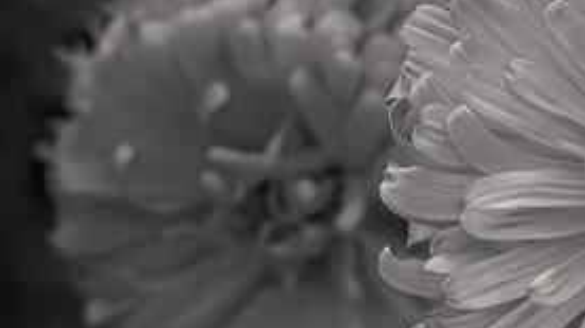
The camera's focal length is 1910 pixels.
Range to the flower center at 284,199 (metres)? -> 0.320 metres
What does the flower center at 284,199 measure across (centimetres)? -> 2.7 centimetres
